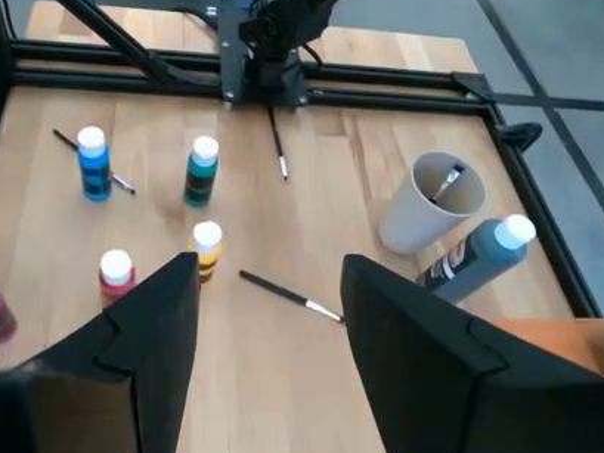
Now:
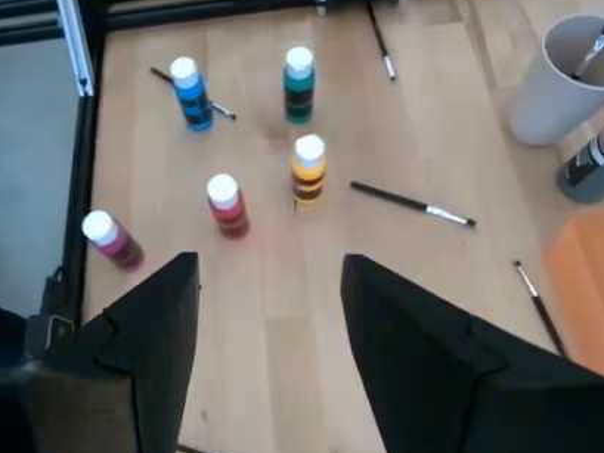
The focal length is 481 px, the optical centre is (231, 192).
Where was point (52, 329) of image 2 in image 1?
out of view
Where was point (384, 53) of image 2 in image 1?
[280, 154]
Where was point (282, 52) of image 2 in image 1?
[189, 138]
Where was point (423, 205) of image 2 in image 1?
[303, 300]
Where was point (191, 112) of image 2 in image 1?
[91, 182]
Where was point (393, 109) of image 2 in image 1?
[284, 206]
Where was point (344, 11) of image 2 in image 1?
[248, 109]
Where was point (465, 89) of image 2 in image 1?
[346, 197]
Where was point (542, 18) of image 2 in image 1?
[409, 146]
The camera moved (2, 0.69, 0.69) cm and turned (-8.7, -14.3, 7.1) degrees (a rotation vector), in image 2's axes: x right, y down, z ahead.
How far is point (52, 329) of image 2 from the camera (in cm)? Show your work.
In image 1: out of view, so can't triangulate
Estimated depth ≈ 44.9 cm
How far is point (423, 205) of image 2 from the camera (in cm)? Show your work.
In image 1: (303, 300)
Lens distortion: small
Without the rotation = (303, 300) rotated by (8.7, 14.3, -7.1) degrees = (439, 212)
Shift in x = 439 − 423 = 16 px
Pixels from centre = 439 − 231 = 208 px
Depth = (focal length × move right − pixels from centre × move ahead) ÷ shift = (481 × 2 − 208 × 0.69) ÷ 16 = (962 − 143.52) ÷ 16 = 818.48 ÷ 16 = 51.2 cm
